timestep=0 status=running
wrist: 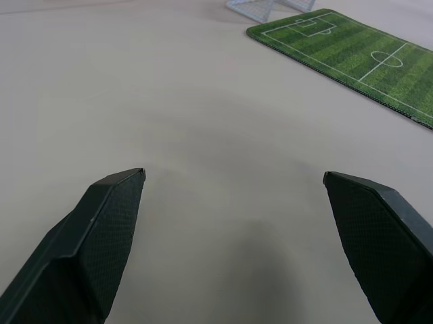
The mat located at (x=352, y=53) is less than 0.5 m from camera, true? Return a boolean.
True

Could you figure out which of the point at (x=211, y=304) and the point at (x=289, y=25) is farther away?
The point at (x=289, y=25).

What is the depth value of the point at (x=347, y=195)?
About 0.085 m.

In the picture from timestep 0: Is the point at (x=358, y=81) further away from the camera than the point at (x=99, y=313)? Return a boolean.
True

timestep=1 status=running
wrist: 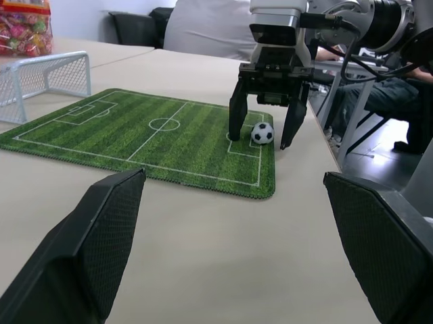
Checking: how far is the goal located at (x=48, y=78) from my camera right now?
About 0.351 m.

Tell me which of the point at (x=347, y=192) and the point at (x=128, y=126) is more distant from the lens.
The point at (x=128, y=126).

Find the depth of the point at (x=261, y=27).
About 0.236 m.

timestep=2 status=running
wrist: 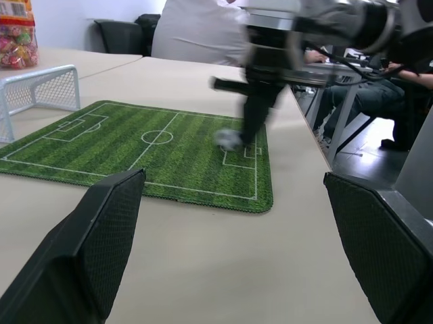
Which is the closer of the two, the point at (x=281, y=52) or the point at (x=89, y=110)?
The point at (x=281, y=52).

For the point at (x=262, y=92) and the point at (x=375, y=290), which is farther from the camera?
The point at (x=262, y=92).

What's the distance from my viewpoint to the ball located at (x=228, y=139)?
About 0.281 m.

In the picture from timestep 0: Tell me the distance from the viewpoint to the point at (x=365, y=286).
About 0.074 m.

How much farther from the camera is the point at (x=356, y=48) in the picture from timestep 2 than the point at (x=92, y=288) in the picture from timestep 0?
0.238 m.

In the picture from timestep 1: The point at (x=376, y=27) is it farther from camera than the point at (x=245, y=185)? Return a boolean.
True

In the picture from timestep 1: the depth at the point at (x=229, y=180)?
About 0.207 m.

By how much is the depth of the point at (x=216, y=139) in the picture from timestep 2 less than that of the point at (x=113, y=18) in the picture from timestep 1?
0.751 m.

